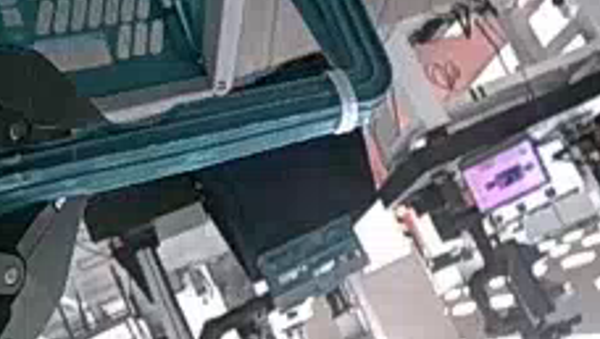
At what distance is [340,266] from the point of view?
269.8 centimetres

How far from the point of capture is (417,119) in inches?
84.97

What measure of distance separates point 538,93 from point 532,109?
12.1 centimetres

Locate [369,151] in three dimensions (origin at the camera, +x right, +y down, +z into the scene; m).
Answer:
(0.342, -0.090, 2.752)

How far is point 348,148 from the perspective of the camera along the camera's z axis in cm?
272.7

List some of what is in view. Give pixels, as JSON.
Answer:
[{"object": "handle", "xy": [151, 143]}]

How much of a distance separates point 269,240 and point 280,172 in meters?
0.311

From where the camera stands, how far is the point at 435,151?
6.699ft

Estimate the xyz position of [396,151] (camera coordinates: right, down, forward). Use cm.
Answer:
(41.1, -7.9, 240.4)

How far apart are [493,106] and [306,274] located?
110.5 cm

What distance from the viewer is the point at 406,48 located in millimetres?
2216

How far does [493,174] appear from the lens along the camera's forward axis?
2.155 m

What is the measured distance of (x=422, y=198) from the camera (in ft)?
7.757

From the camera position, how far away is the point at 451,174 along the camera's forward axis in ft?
7.178
